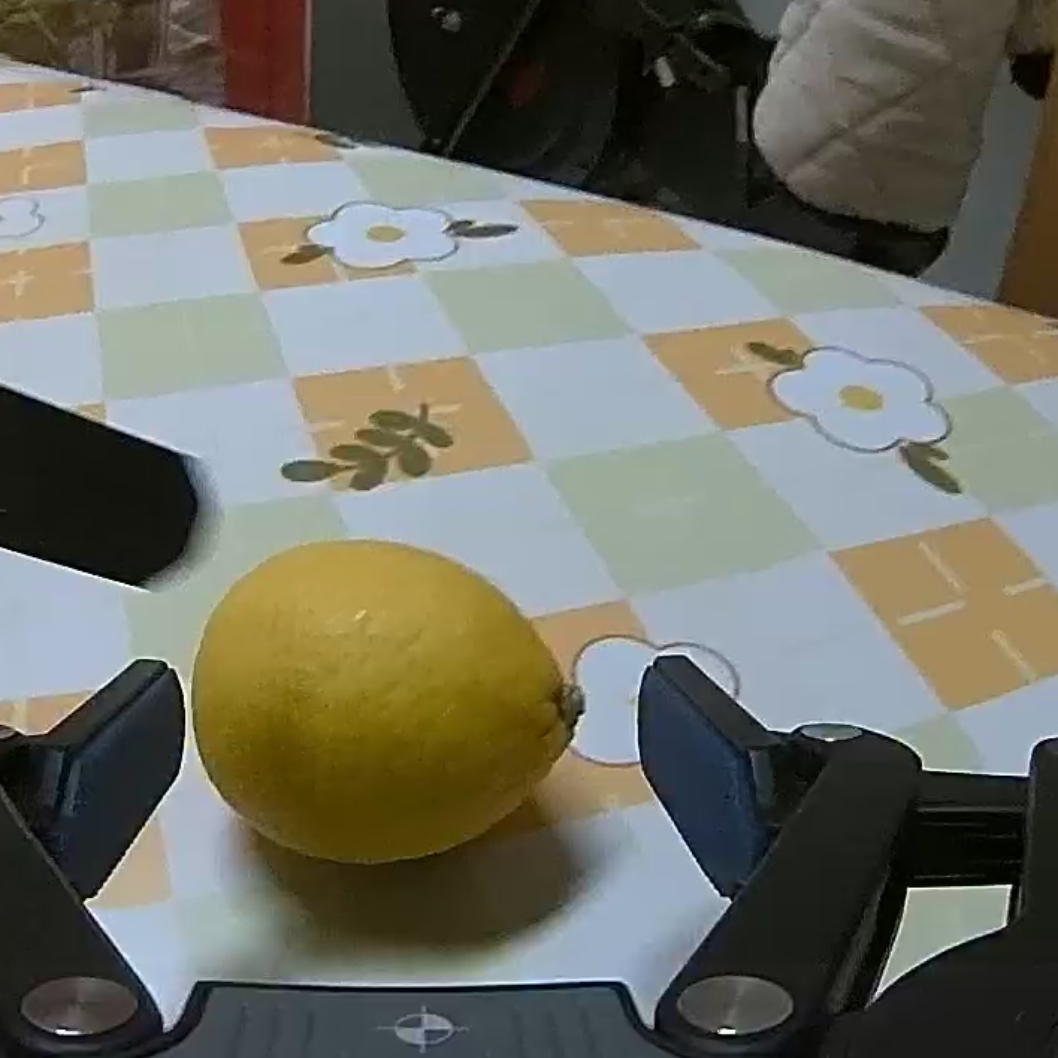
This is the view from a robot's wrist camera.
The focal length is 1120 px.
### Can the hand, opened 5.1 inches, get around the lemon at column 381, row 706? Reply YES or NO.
YES

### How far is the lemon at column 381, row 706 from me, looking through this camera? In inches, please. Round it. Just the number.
7

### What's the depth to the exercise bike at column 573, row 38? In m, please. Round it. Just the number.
1.19

